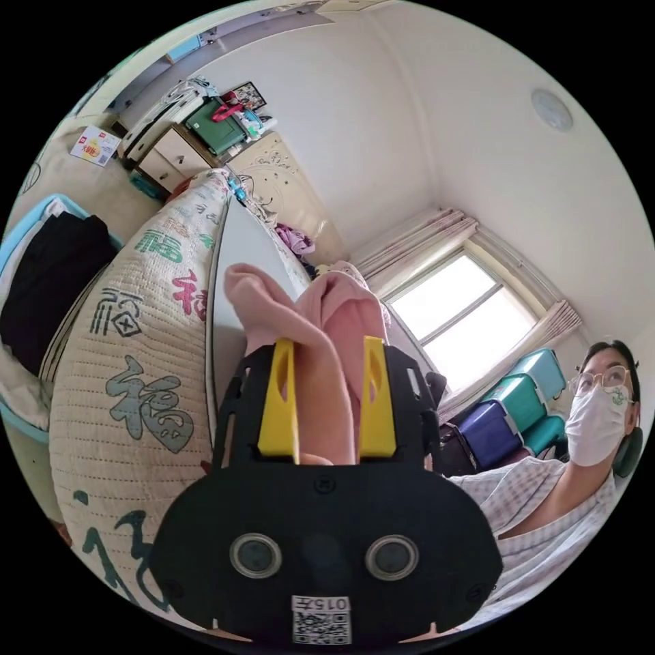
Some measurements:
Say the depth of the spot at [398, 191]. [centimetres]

211.8 centimetres.

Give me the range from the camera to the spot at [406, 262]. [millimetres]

2318 millimetres.

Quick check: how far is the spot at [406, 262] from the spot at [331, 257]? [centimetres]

102.2 centimetres.

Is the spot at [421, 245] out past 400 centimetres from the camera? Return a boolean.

False

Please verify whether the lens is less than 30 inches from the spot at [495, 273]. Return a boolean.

False

